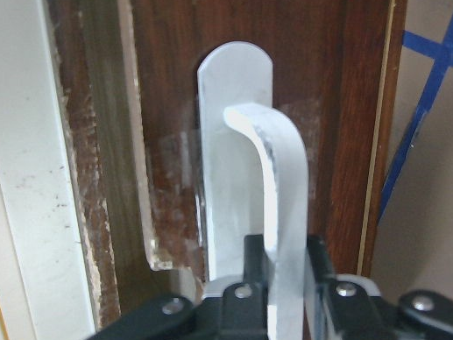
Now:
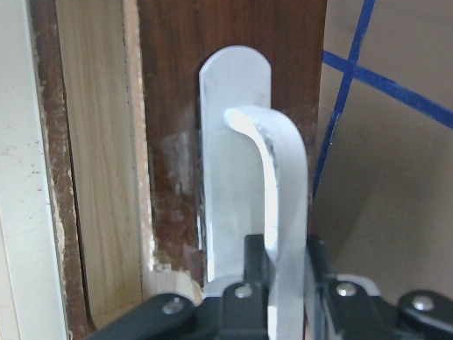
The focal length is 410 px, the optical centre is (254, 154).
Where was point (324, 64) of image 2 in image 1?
[405, 48]
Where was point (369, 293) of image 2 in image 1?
on the gripper
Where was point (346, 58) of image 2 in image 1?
[439, 41]
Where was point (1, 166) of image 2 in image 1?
[17, 202]
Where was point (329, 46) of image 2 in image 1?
[415, 25]
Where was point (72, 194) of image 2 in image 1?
[108, 231]
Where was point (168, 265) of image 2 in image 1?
moved
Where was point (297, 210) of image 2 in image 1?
moved
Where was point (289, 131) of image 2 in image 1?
moved
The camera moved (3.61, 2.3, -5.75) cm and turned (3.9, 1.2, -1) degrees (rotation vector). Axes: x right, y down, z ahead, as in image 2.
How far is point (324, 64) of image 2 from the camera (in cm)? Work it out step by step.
Same point in image 1: (405, 48)
Lens distortion: small
Without the rotation = (405, 48) rotated by (-3.9, -1.2, 1) degrees = (395, 80)
Disparity in x = 395 − 324 = 71 px
Pixels from centre = 395 − 254 = 141 px
Depth = (focal length × move right − pixels from centre × move ahead) / disparity = (410 × 3.61 − 141 × (-5.75)) / 71 = (1480.1 − (-810.75)) / 71 = 2290.85 / 71 = 32.3 cm
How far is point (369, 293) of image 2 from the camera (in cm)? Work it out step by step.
Same point in image 1: it moves with the camera, so can't triangulate
Estimated depth ≈ 10.8 cm
